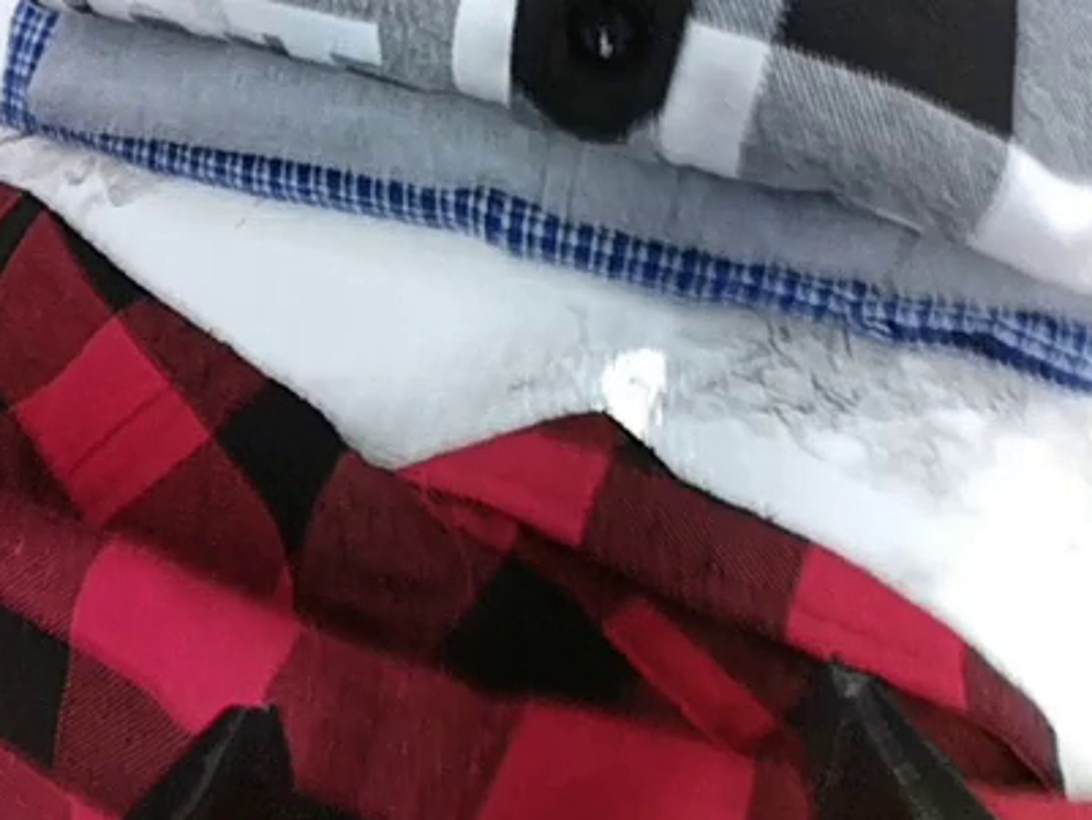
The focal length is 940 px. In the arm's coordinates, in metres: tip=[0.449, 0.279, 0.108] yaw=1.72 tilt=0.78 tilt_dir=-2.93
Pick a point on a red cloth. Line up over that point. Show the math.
Red cloth: at (4, 529)
Where the gripper would land: (545, 696)
Offset right in the picture ≈ -0.098 m
Offset up in the picture ≈ 0.025 m
Picture right, in the arm's axes = (cos(yaw), sin(yaw)) = (cos(1.72), sin(1.72)) = (-0.149, 0.989)
Picture up, in the arm's axes = (-sin(yaw), cos(yaw)) = (-0.989, -0.149)
Move = offset right * picture right + offset up * picture up = -0.098 * (-0.149, 0.989) + 0.025 * (-0.989, -0.149) = (-0.010, -0.101) m
Goal = tip + move = (0.449, 0.279) + (-0.010, -0.101) = (0.439, 0.178) m
Distance to move = sqrt((-0.010)^2 + (-0.101)^2) = 0.101 m
Already lined up (within 0.02 m)? 0.101 >= 0.02, so no
